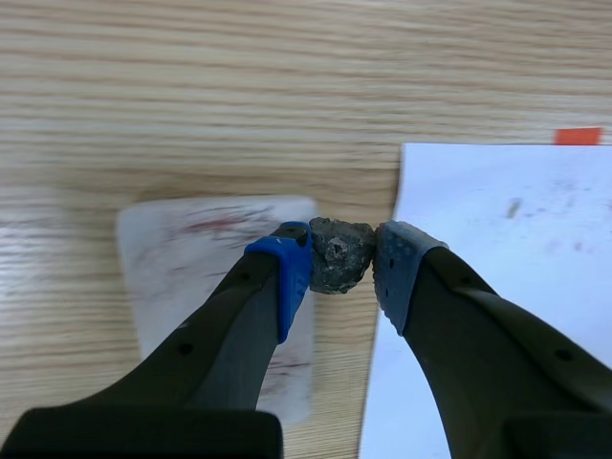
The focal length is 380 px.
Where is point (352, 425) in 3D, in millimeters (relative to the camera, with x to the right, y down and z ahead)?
(22, 95, 187)

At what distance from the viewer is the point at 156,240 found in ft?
0.388

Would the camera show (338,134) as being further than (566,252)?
No

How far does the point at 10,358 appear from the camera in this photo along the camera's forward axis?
140mm

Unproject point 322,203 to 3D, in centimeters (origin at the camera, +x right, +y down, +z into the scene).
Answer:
(0.5, -1.2, 13.5)

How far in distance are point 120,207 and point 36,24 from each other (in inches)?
2.14

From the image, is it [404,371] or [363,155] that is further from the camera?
[404,371]

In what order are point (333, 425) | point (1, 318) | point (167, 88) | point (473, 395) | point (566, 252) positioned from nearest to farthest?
point (473, 395), point (167, 88), point (1, 318), point (566, 252), point (333, 425)

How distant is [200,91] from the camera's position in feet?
0.373

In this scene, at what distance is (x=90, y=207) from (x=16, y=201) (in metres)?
0.021

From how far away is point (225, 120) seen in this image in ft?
0.388

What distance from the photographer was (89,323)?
139mm

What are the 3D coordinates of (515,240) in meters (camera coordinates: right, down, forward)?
(0.086, 0.002, 0.155)

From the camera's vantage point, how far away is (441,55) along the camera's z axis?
0.397 ft

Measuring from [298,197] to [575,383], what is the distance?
8.7 cm

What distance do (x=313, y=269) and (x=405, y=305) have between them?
38 mm

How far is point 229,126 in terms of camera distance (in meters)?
0.119

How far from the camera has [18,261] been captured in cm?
12.5

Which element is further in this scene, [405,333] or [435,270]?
[405,333]

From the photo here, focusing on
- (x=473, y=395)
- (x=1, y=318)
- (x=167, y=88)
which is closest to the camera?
(x=473, y=395)

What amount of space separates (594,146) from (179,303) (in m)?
0.165

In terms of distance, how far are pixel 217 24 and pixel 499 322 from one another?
10.8 cm

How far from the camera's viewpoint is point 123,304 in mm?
139
